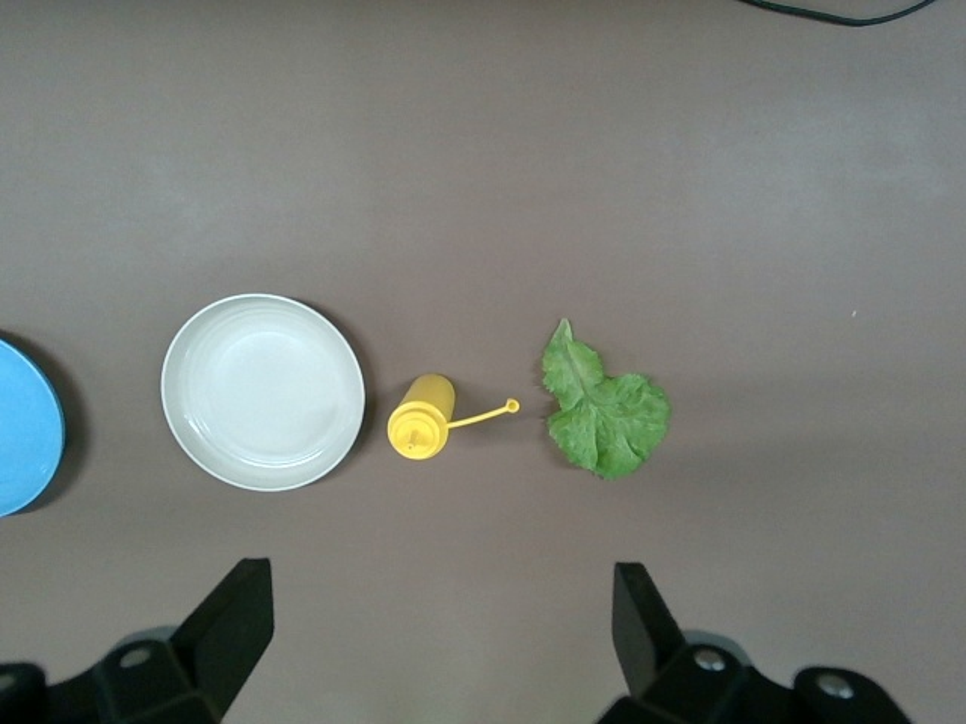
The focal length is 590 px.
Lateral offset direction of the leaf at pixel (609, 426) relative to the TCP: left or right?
right
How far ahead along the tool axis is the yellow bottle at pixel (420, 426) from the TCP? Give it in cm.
28.4 cm
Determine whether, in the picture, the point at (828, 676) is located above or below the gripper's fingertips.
below
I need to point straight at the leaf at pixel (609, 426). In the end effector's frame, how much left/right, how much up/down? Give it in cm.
13.8 cm to the right, 5.1 cm down
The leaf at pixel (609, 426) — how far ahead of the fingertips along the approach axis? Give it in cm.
42.0 cm
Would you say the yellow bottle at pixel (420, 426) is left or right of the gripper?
left
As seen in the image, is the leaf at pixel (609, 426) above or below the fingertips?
above
